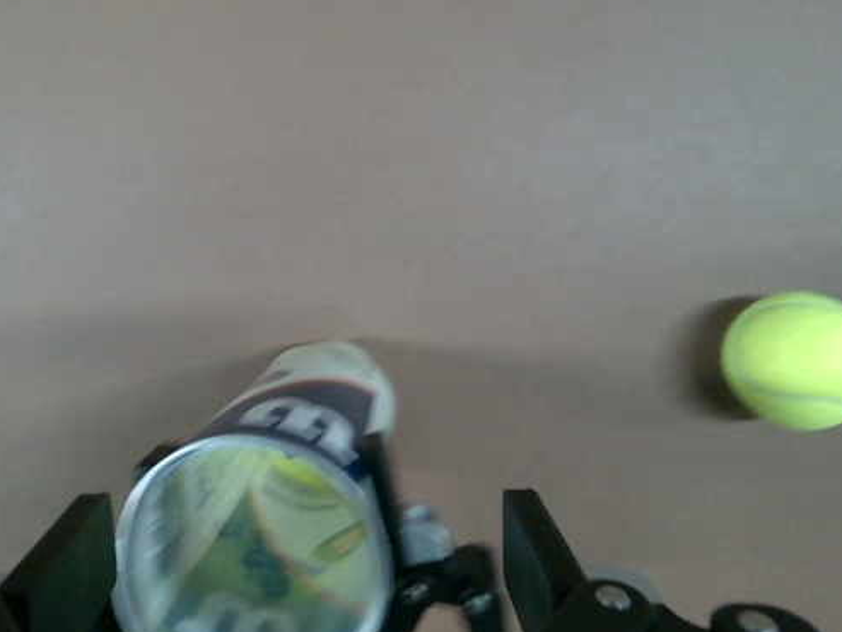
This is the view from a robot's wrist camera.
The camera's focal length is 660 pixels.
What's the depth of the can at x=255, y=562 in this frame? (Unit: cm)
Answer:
20.4
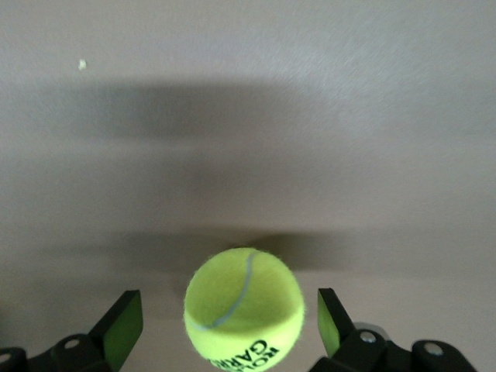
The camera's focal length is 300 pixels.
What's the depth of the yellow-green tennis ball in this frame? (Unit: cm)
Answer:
14.7
